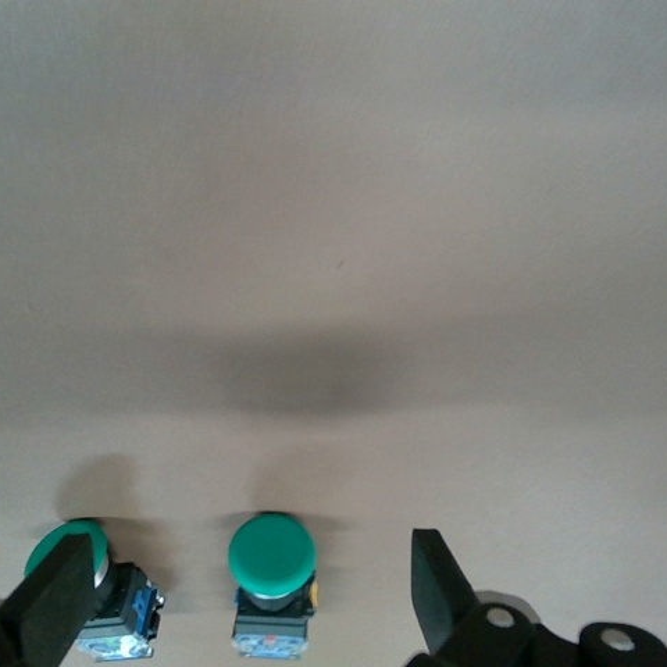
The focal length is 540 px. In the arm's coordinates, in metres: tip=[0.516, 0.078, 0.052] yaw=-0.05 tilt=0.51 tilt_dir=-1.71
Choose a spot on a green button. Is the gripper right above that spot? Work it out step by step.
Green button: at (270, 556)
Going straight down, the gripper lands at: (269, 409)
Gap right in the picture ≈ -0.001 m
Gap up in the picture ≈ -0.065 m
Picture right, in the arm's axes = (cos(yaw), sin(yaw)) = (cos(-0.05), sin(-0.05)) = (0.999, -0.050)
Picture up, in the arm's axes = (-sin(yaw), cos(yaw)) = (0.050, 0.999)
Move = gap right × picture right + gap up × picture up = -0.001 × (0.999, -0.050) + (-0.065) × (0.050, 0.999) = (-0.004, -0.065) m
New position = tip + move = (0.516, 0.078) + (-0.004, -0.065) = (0.512, 0.013) m
Distance to move = √((-0.004)² + (-0.065)²) = 0.065 m
Lined up (within 0.02 m)? 0.065 ≥ 0.02, so no
